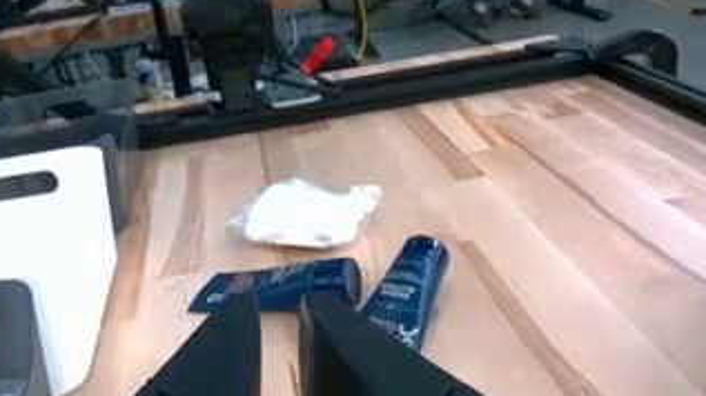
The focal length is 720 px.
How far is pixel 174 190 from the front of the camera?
62.4 cm

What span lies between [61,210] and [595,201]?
1.211 ft

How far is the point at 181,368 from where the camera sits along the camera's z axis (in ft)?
0.255

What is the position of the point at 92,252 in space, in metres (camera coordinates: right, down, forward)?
(-0.162, 0.034, 0.433)

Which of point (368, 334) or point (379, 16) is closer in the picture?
point (368, 334)

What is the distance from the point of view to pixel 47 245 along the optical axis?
1.516 ft

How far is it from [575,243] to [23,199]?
37.7 centimetres

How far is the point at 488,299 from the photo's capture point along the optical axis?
42.8 cm

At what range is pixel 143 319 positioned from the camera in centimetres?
43.6

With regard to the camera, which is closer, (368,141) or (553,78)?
(368,141)

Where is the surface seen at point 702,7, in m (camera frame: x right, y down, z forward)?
(1.832, -1.015, 4.286)

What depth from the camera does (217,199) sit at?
1.965 ft

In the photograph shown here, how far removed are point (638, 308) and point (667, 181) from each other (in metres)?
0.170

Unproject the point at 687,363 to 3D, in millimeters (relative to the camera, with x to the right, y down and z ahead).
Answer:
(152, 77, 367)

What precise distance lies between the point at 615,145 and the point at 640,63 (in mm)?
187

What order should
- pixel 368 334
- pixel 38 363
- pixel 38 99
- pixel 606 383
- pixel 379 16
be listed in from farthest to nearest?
pixel 379 16, pixel 38 99, pixel 606 383, pixel 38 363, pixel 368 334

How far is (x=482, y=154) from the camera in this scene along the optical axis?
0.629m

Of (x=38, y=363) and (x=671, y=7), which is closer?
(x=38, y=363)

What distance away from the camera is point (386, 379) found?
78 mm

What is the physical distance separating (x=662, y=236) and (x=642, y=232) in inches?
0.47

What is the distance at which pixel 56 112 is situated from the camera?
68.4 centimetres

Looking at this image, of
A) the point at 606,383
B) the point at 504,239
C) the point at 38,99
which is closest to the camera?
the point at 606,383

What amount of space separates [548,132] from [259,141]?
0.265 metres
